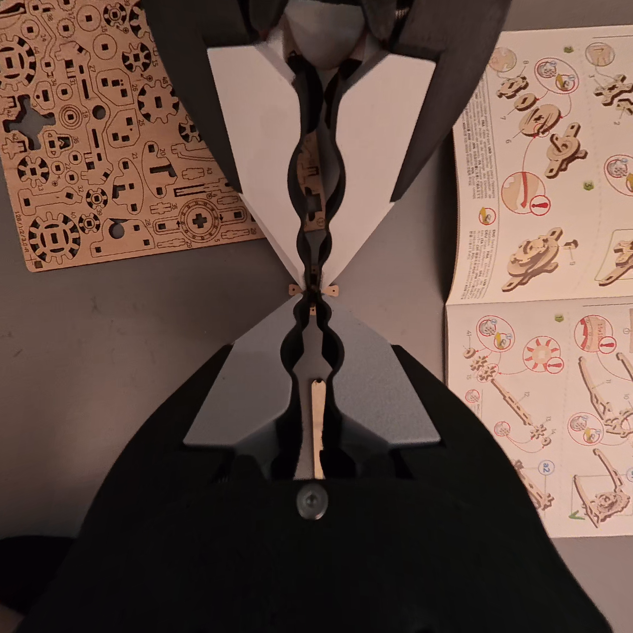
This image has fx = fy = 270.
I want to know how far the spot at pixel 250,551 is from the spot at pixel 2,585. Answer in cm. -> about 24.3 cm
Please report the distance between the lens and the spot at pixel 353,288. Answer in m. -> about 0.159 m
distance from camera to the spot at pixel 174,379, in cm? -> about 16.5 cm
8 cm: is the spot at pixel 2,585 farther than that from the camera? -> yep
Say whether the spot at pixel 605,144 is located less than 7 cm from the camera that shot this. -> nope
